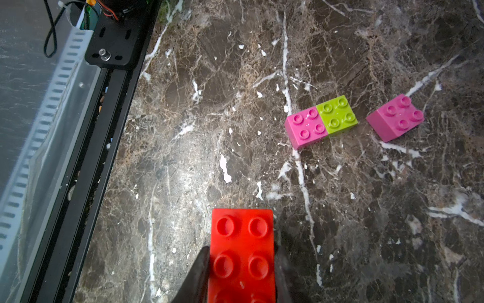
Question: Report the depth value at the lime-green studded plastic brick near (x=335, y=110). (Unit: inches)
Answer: 6.8

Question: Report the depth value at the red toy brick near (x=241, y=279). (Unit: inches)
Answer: 3.1

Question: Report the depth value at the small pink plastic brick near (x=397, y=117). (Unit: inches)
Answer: 6.5

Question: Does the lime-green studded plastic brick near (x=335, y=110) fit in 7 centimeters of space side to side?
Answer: Yes

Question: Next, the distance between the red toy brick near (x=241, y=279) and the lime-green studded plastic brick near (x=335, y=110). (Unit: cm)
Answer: 16.6

